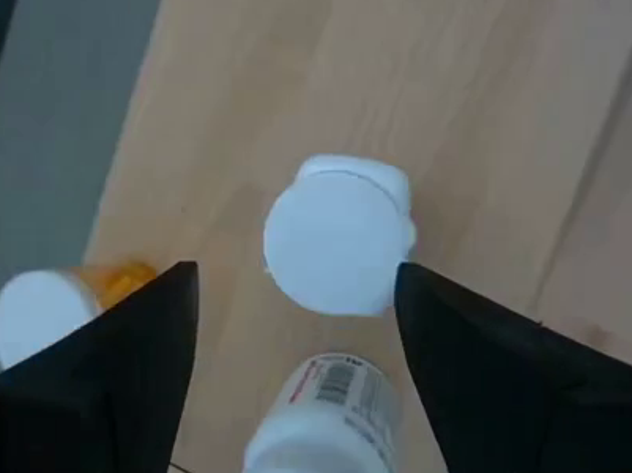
1. If the white cap near (44, 306) and the white bottle near (322, 440) swapped places, which one would move leftward in the picture, the white cap near (44, 306) or the white bottle near (322, 440)?
[A] the white bottle
[B] the white cap
A
2. Pushing it away from the image centre, which direction does the white cap near (44, 306) go: right or left?
[A] left
[B] right
A
3. Counting pixel rows from the top of the image, which of the white cap near (44, 306) or the white bottle near (322, 440) has the lower row index?
[A] the white cap
[B] the white bottle
A
